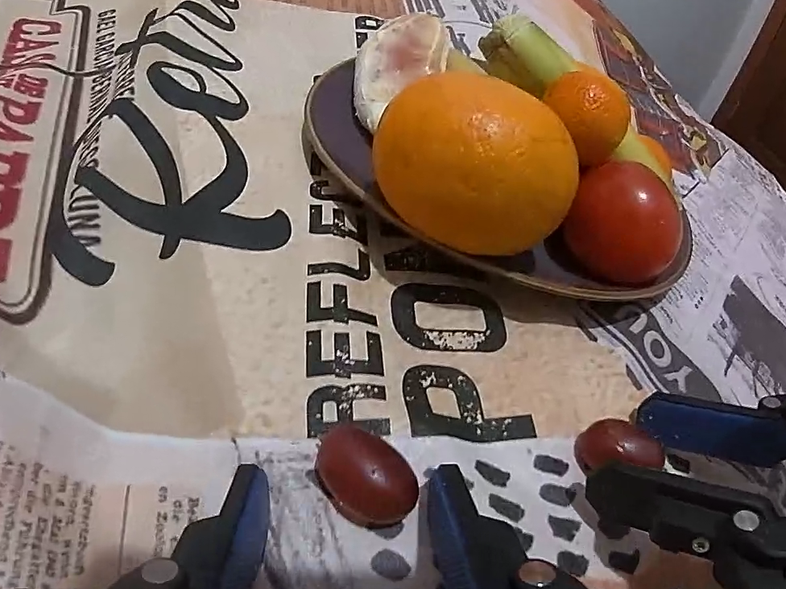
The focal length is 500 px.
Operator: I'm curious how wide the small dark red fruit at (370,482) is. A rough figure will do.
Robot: 0.02 m
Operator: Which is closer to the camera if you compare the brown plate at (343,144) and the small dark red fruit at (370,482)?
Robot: the small dark red fruit
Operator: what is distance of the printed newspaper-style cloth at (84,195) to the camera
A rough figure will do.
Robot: 0.16 m
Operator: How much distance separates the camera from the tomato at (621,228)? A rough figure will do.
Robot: 0.15 m
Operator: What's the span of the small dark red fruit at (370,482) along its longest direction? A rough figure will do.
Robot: 0.03 m
